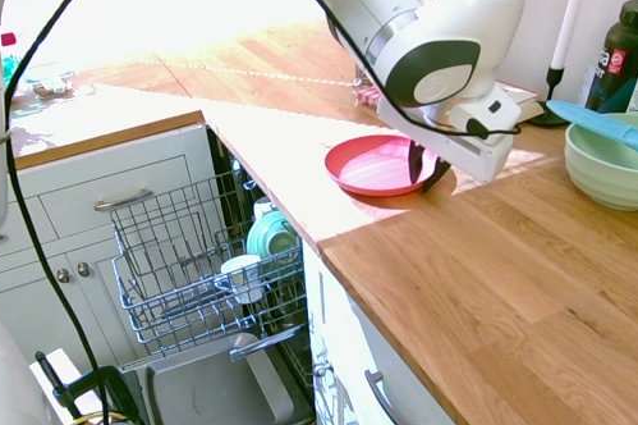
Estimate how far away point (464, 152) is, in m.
0.682
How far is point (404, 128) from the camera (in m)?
0.736
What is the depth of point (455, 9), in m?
0.511
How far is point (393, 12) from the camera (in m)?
0.533
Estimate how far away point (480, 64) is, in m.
0.567
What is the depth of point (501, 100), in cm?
62.5
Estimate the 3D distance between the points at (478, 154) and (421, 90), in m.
0.173
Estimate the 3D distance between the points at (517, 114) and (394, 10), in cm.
21.2
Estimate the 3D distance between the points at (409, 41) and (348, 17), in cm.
9.5
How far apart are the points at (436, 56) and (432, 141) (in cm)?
20.9
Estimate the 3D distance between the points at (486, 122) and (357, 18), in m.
0.201
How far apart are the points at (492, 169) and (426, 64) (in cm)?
21.1
